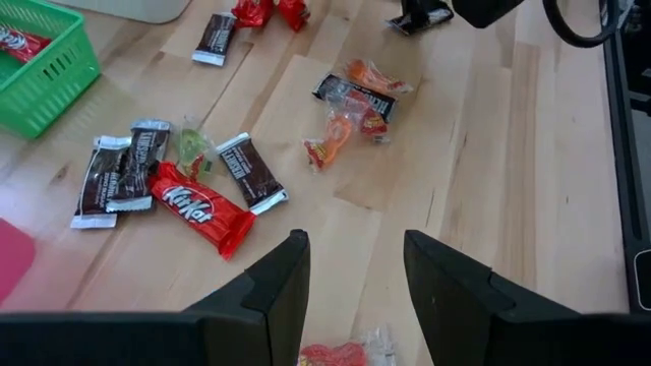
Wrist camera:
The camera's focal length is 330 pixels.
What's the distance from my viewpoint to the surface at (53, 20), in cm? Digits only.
28.5
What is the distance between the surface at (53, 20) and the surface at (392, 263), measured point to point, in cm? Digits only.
35.4
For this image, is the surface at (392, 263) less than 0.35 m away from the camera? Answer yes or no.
Yes
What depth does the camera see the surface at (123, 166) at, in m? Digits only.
0.260
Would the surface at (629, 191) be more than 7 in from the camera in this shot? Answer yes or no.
Yes
